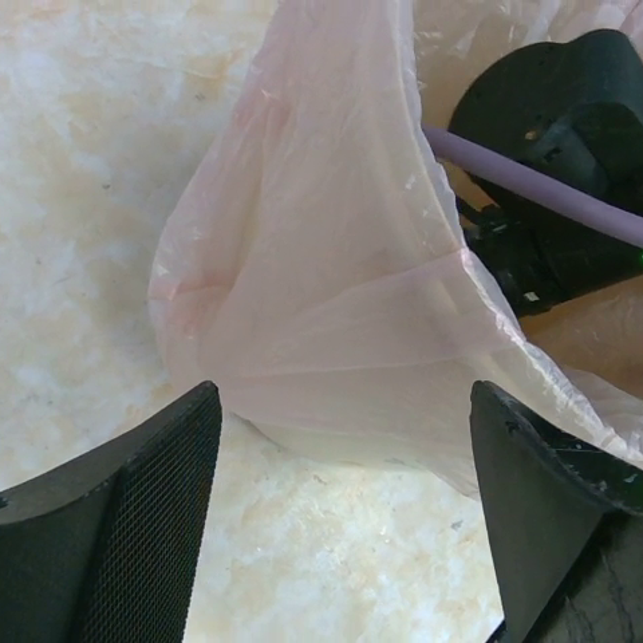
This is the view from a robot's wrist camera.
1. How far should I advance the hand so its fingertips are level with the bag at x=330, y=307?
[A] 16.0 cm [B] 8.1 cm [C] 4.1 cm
[C]
